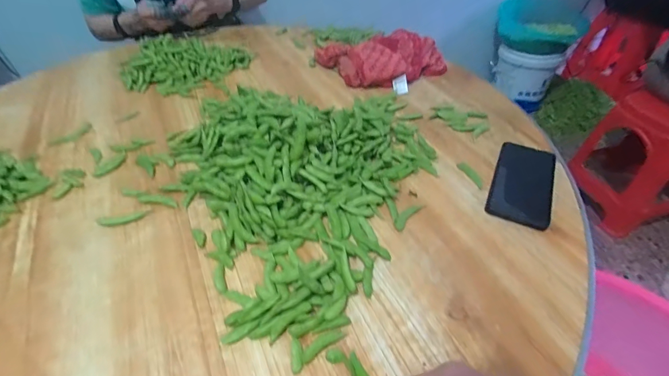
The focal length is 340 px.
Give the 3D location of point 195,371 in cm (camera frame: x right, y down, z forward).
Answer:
(-13.4, 17.7, 33.3)

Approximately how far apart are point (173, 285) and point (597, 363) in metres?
0.678

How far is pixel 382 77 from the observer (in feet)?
2.265

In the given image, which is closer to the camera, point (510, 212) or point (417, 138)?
point (510, 212)

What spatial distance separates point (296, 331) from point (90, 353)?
20.9cm

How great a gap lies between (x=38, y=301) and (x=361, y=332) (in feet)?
1.196

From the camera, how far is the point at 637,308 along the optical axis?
53.1 centimetres

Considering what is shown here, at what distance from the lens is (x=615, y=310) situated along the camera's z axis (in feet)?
1.830

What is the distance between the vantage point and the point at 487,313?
1.172 ft

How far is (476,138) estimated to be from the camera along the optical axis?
579 millimetres

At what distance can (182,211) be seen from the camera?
1.585 feet

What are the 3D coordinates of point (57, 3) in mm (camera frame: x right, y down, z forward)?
(-920, -615, 1144)

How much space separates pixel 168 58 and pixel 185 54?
3.6cm

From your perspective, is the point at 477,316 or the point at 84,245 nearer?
the point at 477,316

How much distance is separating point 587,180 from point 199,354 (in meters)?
1.688

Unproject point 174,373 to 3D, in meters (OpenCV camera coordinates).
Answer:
(-0.155, 0.180, 0.332)

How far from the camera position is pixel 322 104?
0.700 meters

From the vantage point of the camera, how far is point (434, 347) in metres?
0.338

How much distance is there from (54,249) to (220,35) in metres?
0.703

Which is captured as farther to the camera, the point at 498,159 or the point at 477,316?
the point at 498,159

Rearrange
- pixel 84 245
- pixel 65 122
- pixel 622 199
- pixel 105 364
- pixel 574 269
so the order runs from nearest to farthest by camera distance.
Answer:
pixel 105 364 → pixel 574 269 → pixel 84 245 → pixel 65 122 → pixel 622 199

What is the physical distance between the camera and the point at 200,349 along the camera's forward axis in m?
0.347

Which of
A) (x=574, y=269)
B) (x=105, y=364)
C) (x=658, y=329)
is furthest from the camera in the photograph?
(x=658, y=329)
